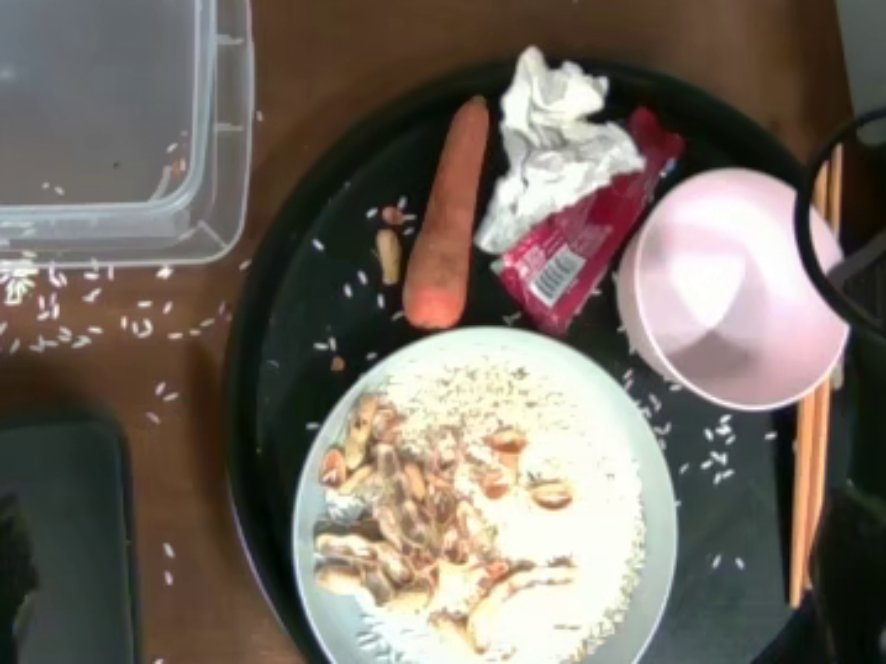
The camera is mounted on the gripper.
Question: If the round black tray at column 734, row 640 slid sideways at a constant speed, which way, right or left, would get it out of the photo sooner?
Answer: right

Question: In a y-up frame laid over the photo, is the y component of the offset vector from the red wrapper toward the white tissue positive or negative?
Answer: positive

Question: For the longest reach from an image edge to the round black tray at column 734, row 640, should the arm enter from the right or left edge?
Answer: left

